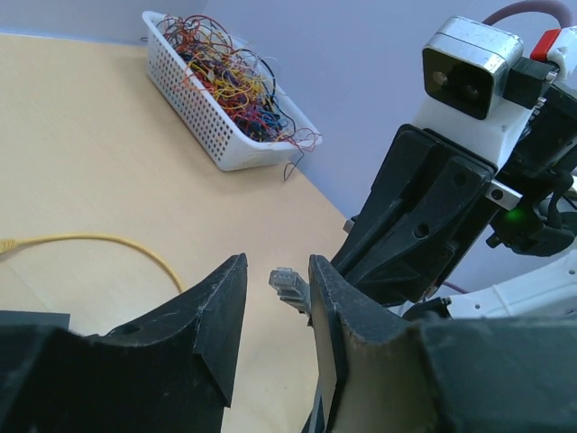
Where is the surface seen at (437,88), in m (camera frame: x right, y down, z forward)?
(0.082, -0.074, 0.195)

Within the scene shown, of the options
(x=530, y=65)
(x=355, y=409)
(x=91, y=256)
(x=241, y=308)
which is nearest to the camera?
(x=355, y=409)

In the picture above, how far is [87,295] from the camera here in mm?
361

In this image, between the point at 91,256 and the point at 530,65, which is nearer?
the point at 530,65

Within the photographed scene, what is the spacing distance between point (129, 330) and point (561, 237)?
1.098 feet

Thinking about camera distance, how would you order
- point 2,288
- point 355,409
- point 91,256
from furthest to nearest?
point 91,256 > point 2,288 > point 355,409

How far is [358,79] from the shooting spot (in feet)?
2.402

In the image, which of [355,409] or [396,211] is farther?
[396,211]

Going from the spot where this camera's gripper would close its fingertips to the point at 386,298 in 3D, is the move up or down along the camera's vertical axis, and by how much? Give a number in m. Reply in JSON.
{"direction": "down", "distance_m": 0.031}

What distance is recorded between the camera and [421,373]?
3.1cm

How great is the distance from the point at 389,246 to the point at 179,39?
627 mm

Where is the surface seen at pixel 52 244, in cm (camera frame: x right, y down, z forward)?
(-25.5, 2.4, 37.3)

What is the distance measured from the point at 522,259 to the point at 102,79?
2.870 ft

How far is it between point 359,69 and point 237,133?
0.331m

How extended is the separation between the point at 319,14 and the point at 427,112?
625 mm

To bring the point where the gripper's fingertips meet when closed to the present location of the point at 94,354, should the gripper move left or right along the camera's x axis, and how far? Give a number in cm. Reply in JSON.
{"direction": "left", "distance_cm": 1.7}

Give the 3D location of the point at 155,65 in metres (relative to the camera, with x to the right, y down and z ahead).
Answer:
(-0.251, -0.289, 0.648)

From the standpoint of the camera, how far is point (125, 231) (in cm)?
43.8

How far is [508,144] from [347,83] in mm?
602

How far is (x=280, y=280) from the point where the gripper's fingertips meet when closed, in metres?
0.009

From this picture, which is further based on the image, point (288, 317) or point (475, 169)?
point (288, 317)

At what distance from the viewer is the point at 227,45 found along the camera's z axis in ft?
2.418

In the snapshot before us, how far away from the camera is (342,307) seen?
87 millimetres

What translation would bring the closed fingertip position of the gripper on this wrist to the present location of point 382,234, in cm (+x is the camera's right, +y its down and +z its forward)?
(5.9, -0.9, 5.4)

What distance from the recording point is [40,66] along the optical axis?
53.0 centimetres

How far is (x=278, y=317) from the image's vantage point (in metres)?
0.504

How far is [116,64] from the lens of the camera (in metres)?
0.656
